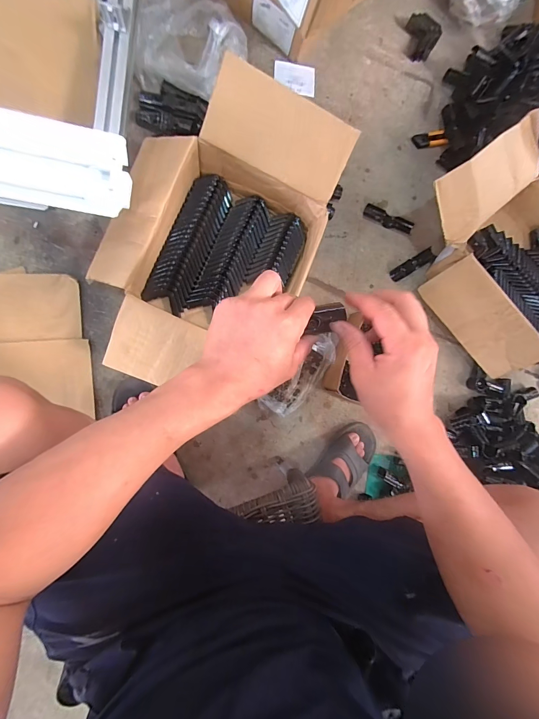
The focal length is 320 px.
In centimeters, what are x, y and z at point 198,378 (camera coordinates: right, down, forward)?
(-6.4, 1.7, 28.9)

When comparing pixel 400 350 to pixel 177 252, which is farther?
pixel 177 252

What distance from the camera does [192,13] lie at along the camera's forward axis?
0.68m

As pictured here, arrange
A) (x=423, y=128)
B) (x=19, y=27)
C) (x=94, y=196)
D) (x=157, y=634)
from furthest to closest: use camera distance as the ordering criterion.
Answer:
(x=423, y=128) > (x=19, y=27) > (x=94, y=196) > (x=157, y=634)

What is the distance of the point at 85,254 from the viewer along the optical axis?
26.59 inches

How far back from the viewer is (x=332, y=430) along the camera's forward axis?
2.511ft

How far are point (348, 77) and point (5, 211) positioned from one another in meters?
0.84

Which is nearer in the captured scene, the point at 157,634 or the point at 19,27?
the point at 157,634

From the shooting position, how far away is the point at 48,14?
0.59 m

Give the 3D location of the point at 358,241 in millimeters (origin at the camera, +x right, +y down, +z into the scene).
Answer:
(217, -287, 783)

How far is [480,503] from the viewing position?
30.4 centimetres

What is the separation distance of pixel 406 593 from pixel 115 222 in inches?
29.66

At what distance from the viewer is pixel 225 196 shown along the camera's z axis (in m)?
0.69

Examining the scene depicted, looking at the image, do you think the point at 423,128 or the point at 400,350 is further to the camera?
the point at 423,128

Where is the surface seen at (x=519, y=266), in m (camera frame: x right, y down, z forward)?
(0.595, -0.222, 0.763)

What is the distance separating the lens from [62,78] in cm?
62.5

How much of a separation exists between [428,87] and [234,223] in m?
0.65

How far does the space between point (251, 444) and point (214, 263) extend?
41.0 centimetres

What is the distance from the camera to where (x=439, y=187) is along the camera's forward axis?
641 mm

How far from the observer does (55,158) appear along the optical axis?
0.51 meters

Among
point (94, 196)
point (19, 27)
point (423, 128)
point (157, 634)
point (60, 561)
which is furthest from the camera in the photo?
point (423, 128)

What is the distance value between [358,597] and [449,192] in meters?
0.72

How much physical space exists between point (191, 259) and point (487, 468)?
2.640 feet
